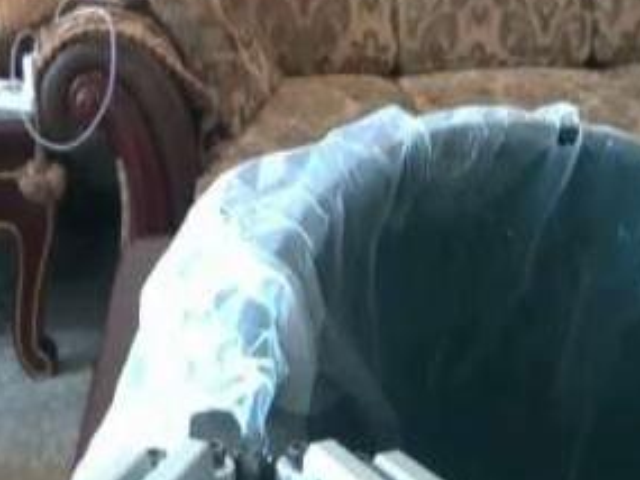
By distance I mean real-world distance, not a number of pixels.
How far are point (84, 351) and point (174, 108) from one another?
60.2 centimetres

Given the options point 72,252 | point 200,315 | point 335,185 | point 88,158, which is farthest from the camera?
point 72,252

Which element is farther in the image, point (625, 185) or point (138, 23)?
point (138, 23)

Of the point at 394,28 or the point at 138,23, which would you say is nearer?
the point at 138,23

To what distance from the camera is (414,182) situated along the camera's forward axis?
266 millimetres

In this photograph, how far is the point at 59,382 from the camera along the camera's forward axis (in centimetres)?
170.7

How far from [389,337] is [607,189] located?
0.087 meters

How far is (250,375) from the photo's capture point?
0.202 meters

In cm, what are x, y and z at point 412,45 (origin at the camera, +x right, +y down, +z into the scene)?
(24.7, -41.0, 207.2)

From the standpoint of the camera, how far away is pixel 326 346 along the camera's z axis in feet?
0.783

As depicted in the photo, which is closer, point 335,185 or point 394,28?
point 335,185

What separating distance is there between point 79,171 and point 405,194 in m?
1.359

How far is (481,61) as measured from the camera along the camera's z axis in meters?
2.094

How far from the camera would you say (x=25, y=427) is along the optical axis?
159.7 cm

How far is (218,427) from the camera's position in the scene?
7.36 inches

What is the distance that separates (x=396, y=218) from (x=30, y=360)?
1.606 m

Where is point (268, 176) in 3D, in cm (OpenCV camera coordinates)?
(-1.8, -1.6, 24.3)

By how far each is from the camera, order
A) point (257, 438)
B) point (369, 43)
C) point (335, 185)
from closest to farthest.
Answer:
point (257, 438)
point (335, 185)
point (369, 43)

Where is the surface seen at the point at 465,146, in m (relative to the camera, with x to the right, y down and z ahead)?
(0.051, -0.026, 0.271)

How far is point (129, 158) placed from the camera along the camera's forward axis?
149.2 centimetres

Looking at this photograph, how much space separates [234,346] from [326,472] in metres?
0.058

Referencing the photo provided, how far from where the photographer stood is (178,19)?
1.583 meters

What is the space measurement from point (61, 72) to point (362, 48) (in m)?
0.900
